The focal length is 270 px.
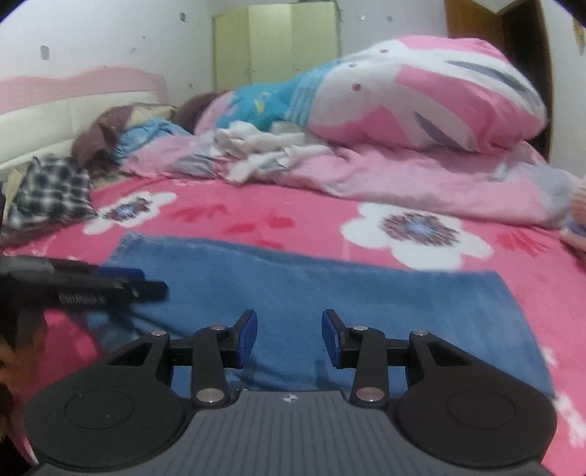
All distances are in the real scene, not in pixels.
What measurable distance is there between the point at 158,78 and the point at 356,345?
1.823 meters

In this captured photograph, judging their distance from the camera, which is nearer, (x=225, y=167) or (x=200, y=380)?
(x=200, y=380)

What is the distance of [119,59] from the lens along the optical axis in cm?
100.6

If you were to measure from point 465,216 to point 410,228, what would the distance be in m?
0.142

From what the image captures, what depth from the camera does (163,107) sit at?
1229mm

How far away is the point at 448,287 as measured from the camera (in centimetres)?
23.1

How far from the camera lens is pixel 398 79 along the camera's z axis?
508 millimetres

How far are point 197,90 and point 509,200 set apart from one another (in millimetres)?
2155

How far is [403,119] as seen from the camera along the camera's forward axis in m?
0.563

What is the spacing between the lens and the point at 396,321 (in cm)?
21.1

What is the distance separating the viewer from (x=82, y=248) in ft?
1.251

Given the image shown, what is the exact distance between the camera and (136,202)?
59.9 centimetres

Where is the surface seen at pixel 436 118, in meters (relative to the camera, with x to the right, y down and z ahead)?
(0.334, -0.306, 0.512)

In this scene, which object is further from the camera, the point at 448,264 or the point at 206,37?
the point at 206,37

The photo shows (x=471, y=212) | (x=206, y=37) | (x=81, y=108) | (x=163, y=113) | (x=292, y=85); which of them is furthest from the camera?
(x=206, y=37)

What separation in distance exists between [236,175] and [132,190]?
326 millimetres

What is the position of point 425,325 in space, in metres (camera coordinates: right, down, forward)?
(0.111, 0.061, 0.202)

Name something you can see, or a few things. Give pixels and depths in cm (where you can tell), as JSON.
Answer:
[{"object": "checked cloth", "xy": [51, 190]}, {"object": "headboard", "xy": [73, 121], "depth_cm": 80.0}]
